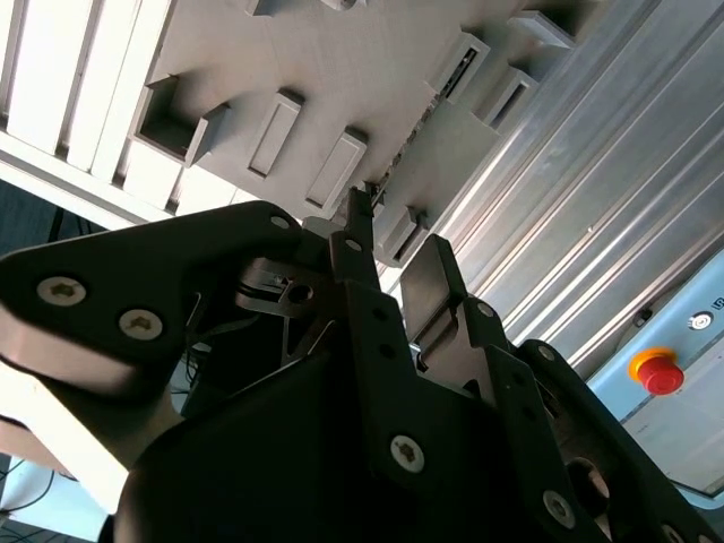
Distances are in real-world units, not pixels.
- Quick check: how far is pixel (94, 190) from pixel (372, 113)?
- Straight line: 20.9 cm.
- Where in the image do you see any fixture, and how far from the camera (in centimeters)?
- (275, 134), 28.4 cm
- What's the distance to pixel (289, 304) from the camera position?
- Roughly 11.8 cm from the viewpoint.
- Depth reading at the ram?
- I can't spot any ram.
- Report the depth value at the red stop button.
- Depth: 33.7 cm.
